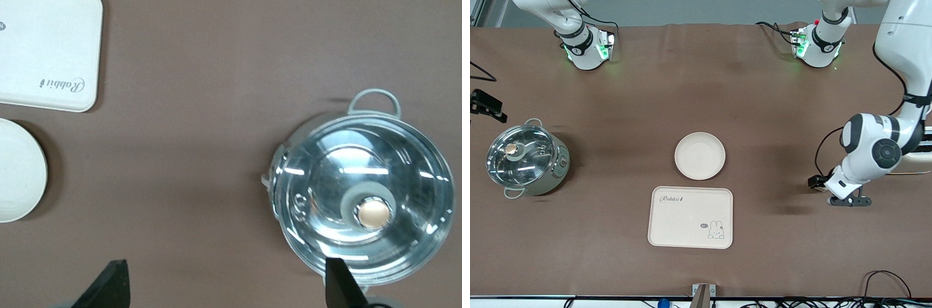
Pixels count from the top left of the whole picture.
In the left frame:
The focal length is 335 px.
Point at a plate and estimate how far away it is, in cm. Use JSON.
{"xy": [2, 170], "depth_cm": 63.7}
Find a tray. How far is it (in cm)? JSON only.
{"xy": [32, 47], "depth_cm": 61.3}
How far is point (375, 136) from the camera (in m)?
0.505
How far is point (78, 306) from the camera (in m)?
0.114
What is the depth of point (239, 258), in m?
0.621
